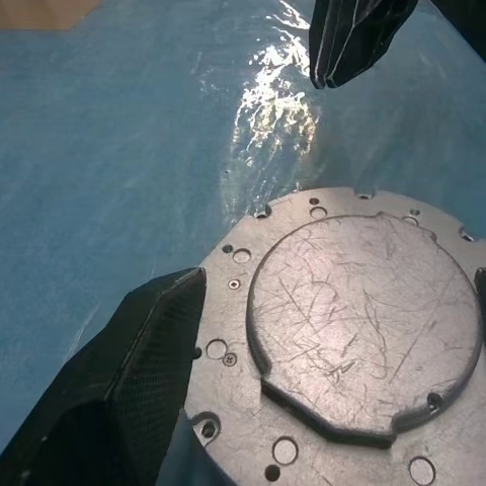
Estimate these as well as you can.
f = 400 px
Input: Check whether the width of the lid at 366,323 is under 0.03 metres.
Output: no
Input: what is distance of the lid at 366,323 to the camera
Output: 0.093 metres
